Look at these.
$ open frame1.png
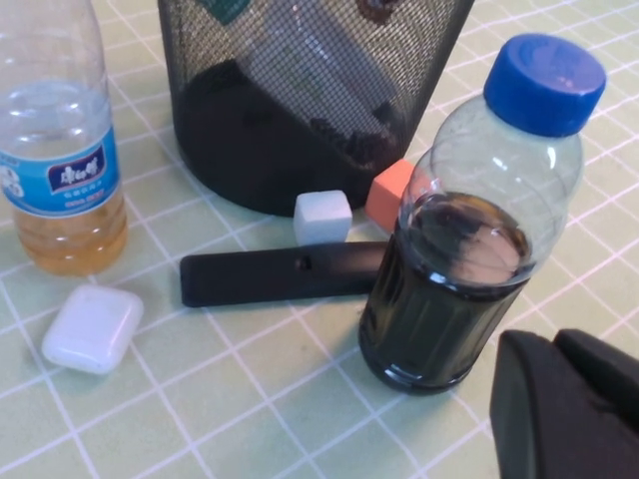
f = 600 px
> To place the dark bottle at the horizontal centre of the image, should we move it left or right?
left
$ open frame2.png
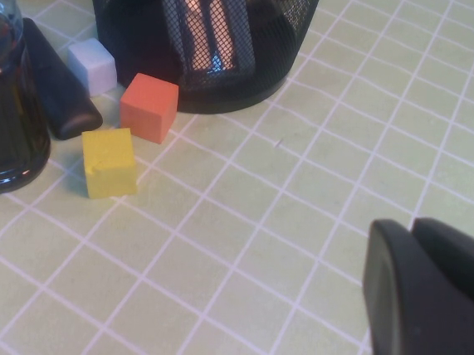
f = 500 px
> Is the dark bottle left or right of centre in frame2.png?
left
